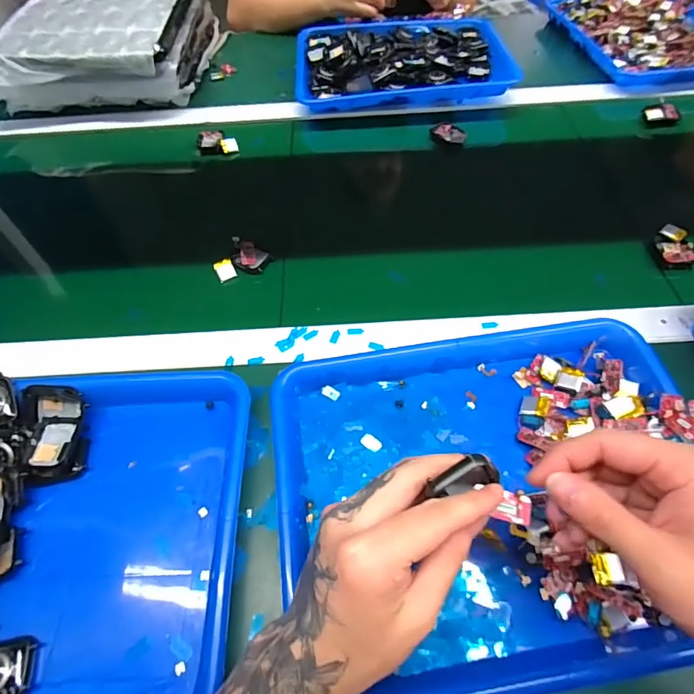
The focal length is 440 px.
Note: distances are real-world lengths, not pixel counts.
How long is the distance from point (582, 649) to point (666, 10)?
0.979m

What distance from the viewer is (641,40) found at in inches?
27.52

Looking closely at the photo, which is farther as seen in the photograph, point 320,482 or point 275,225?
point 275,225

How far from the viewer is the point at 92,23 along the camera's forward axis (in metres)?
0.624

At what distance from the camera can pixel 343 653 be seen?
0.205 m

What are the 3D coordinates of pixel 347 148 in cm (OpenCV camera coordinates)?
(0.1, -30.3, 66.1)

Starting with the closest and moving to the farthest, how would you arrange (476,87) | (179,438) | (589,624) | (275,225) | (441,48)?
(589,624) < (179,438) < (476,87) < (441,48) < (275,225)

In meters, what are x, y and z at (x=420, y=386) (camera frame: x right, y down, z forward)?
(0.066, 0.035, 0.398)

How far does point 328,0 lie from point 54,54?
1.452 feet

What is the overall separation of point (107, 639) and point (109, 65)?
68.4 centimetres

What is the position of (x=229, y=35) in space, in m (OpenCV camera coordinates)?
(-0.221, -0.585, 0.807)

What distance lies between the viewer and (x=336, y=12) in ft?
2.492

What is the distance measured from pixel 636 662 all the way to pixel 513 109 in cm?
69.1

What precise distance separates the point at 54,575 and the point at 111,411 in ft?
0.415

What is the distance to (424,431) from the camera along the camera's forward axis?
37.2cm

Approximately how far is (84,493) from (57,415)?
0.234ft

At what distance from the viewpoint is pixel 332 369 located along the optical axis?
395 mm

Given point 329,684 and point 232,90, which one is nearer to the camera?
point 329,684

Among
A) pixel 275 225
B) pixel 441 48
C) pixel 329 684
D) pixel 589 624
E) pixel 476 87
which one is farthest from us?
pixel 275 225

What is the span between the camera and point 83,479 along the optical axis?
36.4cm

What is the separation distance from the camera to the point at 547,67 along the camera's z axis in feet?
2.702

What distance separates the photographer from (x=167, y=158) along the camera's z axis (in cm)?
73.7

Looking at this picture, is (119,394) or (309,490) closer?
(309,490)
